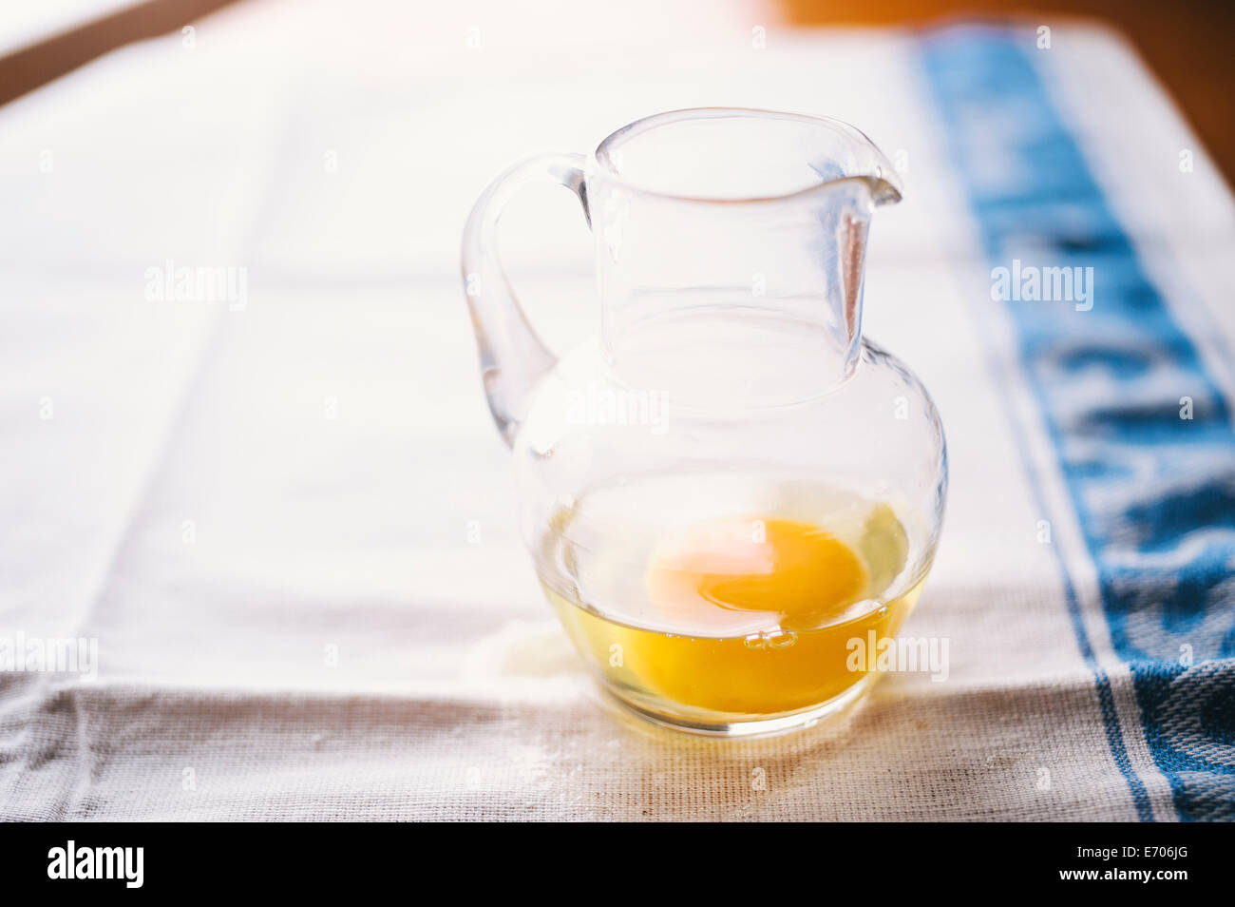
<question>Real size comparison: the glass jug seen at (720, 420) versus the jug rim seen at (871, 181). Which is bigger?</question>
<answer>glass jug</answer>
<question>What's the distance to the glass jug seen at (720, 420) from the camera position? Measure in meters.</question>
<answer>0.34</answer>
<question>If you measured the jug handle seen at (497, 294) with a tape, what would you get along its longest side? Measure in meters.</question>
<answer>0.06</answer>
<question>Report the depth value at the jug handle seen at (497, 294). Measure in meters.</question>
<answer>0.37</answer>
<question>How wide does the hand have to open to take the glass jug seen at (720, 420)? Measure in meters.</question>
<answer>0.08</answer>
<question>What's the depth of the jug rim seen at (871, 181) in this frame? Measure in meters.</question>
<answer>0.32</answer>
